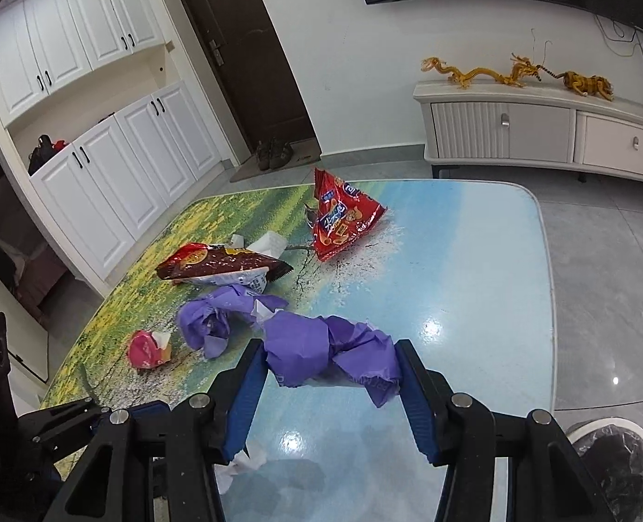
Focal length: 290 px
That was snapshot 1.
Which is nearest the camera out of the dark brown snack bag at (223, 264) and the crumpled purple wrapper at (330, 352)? The crumpled purple wrapper.
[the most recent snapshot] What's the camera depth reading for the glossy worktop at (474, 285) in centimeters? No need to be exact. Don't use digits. Nineteen centimetres.
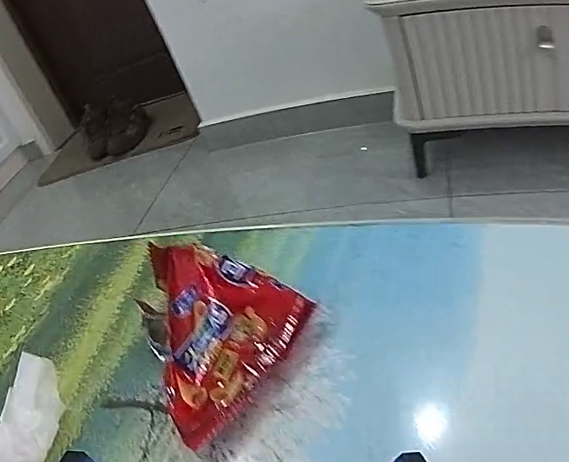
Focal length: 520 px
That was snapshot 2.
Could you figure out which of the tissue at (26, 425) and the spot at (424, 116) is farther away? The spot at (424, 116).
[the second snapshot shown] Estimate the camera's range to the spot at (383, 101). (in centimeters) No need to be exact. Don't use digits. One hundred thirty-five centimetres.
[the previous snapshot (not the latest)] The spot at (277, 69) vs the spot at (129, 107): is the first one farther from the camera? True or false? True.
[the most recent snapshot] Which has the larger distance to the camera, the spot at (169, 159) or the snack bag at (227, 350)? The spot at (169, 159).
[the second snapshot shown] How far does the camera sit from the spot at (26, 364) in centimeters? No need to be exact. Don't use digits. Twenty-three centimetres.
